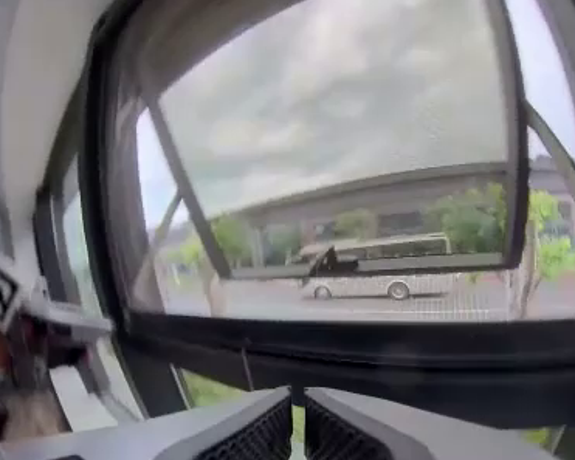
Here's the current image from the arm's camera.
Compute the norm of the vector from point (355, 381) to point (124, 135). (Unit: inches) Round it. Return JSON.
Answer:
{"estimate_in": 28}
Can you tell me whether point (354, 352) or point (118, 336) is closer to the camera? Return JSON.
Answer:
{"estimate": "point (354, 352)"}
How far away from the viewer does point (309, 72) sit in inches? Round it. Return JSON.
Answer:
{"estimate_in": 17}
Point (309, 72) to point (154, 101), how far in inches? Round it. Return JSON.
Answer:
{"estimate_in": 17}
I'd like the distance from the camera to point (154, 101). (Unit: inches) Round it. Return JSON.
Answer:
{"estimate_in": 23}
Looking from the camera, how much further away is point (124, 135) than point (335, 96) in inches? Round it. Return JSON.
Answer:
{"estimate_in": 4}
Work out how far point (354, 352) is from point (335, 96). (Unit: inches) Round it. Return JSON.
Answer:
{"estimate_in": 17}
